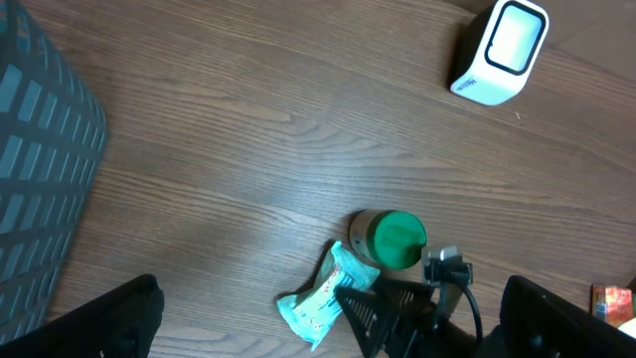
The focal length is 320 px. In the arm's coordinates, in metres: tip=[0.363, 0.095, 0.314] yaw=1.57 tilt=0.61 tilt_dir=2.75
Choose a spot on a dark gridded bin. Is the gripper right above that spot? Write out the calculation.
Dark gridded bin: at (40, 169)
Spot straight below the gripper: (252, 231)
Offset right in the picture: about -0.169 m
Offset up in the picture: about 0.056 m
Picture right, in the arm's axes = (cos(yaw), sin(yaw)) = (cos(1.57), sin(1.57)) = (0.001, 1.000)
Picture up, in the arm's axes = (-sin(yaw), cos(yaw)) = (-1.000, 0.001)
Move = offset right * picture right + offset up * picture up = -0.169 * (0.001, 1.000) + 0.056 * (-1.000, 0.001) = (-0.056, -0.169) m
Target = tip + move = (0.363, 0.095) + (-0.056, -0.169) = (0.307, -0.074) m
Length of the move = sqrt((-0.056)^2 + (-0.169)^2) = 0.178 m
Lined up (within 0.02 m)? 0.178 >= 0.02, so no
